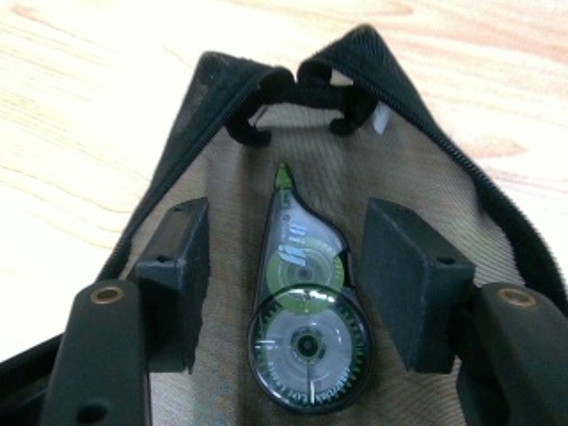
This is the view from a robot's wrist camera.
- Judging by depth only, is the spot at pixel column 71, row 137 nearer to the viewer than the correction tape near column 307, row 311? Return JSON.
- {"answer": false}
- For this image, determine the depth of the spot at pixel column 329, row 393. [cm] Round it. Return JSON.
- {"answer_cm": 12}
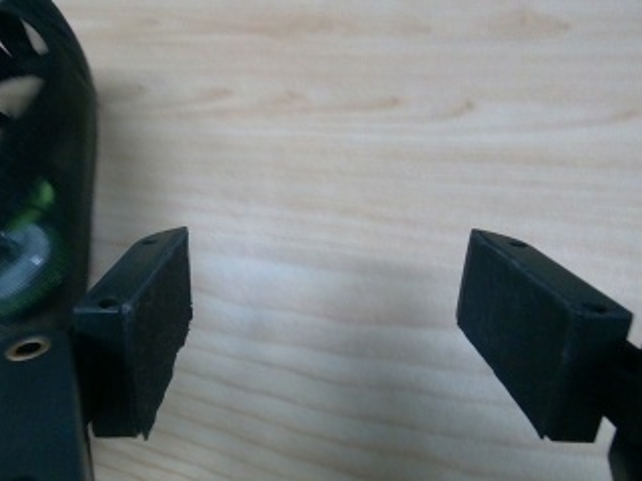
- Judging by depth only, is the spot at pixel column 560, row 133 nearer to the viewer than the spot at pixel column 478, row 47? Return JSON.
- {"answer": true}
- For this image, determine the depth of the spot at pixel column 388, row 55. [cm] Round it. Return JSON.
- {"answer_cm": 23}
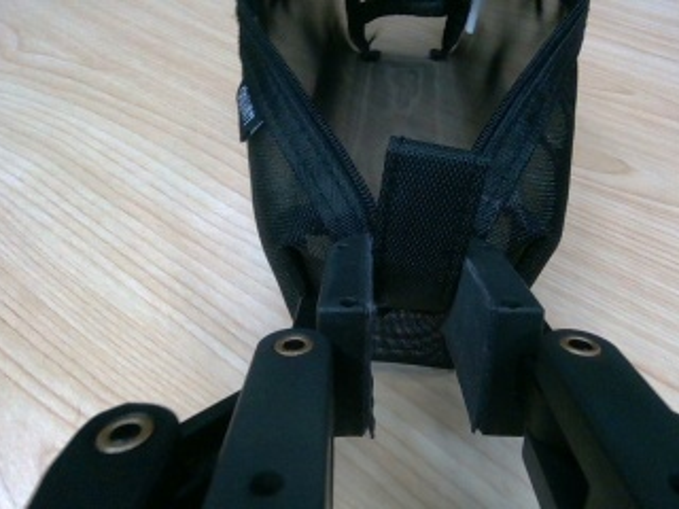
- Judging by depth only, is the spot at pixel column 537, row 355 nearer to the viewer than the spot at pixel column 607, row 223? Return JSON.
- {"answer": true}
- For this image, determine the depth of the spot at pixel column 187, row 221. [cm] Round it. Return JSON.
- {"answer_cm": 19}
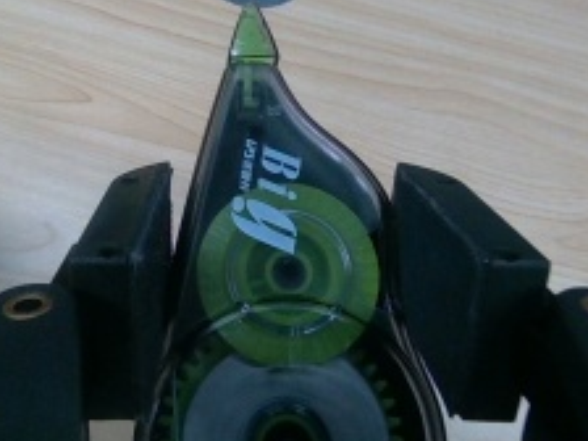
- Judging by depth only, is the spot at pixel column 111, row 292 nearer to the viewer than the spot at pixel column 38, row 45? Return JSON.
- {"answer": true}
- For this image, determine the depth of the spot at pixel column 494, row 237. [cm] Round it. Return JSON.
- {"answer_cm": 8}
